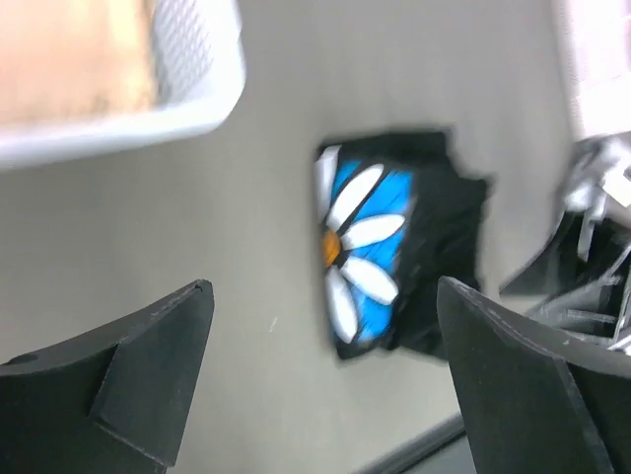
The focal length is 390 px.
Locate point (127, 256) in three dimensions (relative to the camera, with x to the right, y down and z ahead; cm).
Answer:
(-18.7, 1.8, 37.2)

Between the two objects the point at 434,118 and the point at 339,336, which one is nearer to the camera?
the point at 339,336

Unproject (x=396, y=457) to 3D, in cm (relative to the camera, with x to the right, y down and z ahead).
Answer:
(10.4, 29.9, 52.0)

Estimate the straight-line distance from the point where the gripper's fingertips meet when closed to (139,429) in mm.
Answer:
78

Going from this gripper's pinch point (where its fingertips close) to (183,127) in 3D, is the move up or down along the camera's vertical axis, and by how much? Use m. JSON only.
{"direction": "up", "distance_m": 0.103}

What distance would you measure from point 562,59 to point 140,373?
745mm

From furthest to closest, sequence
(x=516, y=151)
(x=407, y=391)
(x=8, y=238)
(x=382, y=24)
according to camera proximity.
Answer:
(x=516, y=151) → (x=407, y=391) → (x=382, y=24) → (x=8, y=238)

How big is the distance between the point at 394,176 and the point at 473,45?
0.245 m

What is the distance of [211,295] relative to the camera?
151 mm

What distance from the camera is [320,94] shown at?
44.6 cm

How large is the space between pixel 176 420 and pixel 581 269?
1.398 feet

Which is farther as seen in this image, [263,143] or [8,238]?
[263,143]

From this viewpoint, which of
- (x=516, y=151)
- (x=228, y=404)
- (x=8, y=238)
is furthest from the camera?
(x=516, y=151)

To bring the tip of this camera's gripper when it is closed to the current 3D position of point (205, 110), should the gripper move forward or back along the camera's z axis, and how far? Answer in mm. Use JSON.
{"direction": "forward", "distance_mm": 148}

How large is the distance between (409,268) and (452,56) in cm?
29.4

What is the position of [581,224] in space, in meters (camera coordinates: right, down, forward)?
(0.268, -0.013, 0.392)

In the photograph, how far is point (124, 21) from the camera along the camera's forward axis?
0.335m

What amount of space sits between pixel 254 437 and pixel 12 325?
267 millimetres

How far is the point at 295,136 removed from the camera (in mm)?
436

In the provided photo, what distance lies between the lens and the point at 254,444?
436 millimetres

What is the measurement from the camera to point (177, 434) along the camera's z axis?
115 millimetres

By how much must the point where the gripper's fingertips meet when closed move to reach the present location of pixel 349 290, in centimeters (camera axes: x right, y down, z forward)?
(3.2, 4.1, 29.2)

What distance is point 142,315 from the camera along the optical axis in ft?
0.340

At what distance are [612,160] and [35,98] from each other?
1.632 ft

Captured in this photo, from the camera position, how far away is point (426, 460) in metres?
0.538

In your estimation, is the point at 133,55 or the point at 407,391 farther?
the point at 407,391

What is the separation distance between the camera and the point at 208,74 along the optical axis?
32.2 centimetres
